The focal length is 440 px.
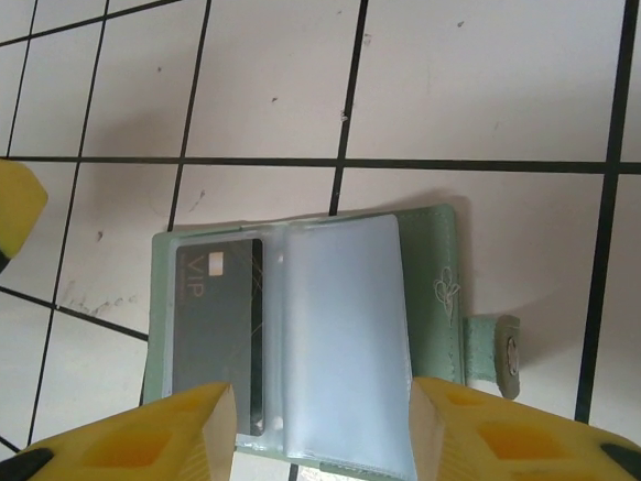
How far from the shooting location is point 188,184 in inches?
9.28

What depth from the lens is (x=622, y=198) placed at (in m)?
0.140

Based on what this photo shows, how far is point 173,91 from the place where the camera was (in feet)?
0.822

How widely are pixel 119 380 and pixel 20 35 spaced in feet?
0.996

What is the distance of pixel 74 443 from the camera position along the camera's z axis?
6.5cm

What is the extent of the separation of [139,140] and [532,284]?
227 mm

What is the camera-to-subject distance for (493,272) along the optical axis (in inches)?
6.14

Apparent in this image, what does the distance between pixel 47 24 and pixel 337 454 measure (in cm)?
37.2

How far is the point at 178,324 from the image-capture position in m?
0.215

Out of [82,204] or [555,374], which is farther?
[82,204]

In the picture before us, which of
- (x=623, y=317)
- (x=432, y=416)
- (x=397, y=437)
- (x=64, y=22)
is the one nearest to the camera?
(x=432, y=416)

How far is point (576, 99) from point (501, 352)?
90mm

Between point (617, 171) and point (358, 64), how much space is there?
11.0 cm

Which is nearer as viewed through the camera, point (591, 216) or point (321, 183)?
point (591, 216)

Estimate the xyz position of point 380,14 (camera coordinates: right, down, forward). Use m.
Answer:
(0.026, -0.099, 0.191)

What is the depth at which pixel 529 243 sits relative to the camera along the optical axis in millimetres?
151

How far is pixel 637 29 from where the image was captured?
0.144 metres

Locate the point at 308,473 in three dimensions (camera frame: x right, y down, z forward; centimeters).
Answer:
(-0.5, 9.8, 18.1)

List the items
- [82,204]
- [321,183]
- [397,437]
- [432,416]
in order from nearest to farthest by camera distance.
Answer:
[432,416] → [397,437] → [321,183] → [82,204]

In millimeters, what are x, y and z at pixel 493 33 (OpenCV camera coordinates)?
(66, -79, 166)

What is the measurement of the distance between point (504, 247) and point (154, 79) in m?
0.220

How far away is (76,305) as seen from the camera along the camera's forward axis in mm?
272

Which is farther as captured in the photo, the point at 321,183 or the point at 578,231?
the point at 321,183
